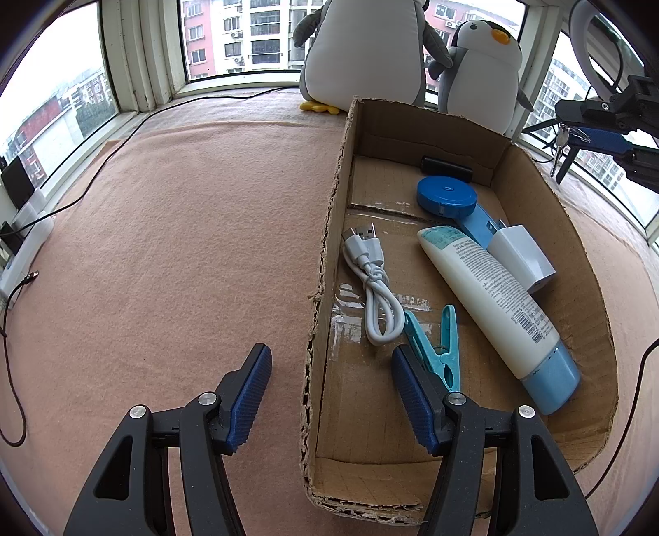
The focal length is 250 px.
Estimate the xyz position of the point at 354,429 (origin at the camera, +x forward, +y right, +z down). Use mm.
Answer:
(108, 12, 72)

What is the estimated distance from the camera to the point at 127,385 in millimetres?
108

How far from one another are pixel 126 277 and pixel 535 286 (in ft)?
0.945

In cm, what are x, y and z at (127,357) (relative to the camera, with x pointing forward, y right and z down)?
(11.7, -12.9, 4.9)

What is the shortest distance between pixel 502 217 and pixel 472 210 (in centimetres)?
5.9

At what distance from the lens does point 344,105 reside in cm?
28.1

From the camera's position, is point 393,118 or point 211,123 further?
point 211,123

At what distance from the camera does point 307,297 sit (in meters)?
0.149

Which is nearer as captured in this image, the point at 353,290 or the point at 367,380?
the point at 367,380

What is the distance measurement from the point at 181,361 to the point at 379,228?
155mm

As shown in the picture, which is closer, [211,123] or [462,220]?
[462,220]

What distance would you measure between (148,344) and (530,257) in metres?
0.255

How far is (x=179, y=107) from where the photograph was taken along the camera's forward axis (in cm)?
32.4

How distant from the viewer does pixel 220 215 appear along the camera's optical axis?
0.179 metres

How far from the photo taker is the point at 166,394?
0.364 feet

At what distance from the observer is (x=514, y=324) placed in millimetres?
108

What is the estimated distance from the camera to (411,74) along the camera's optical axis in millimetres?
241

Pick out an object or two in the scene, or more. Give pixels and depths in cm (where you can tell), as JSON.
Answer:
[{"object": "blue cap", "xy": [552, 379]}, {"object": "white USB cable", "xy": [373, 285]}, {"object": "white charger block", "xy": [521, 258], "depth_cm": 13.3}, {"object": "teal clothespin", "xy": [437, 351]}, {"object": "cardboard box", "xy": [330, 256]}, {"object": "blue tape measure", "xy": [447, 196], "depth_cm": 17.0}]
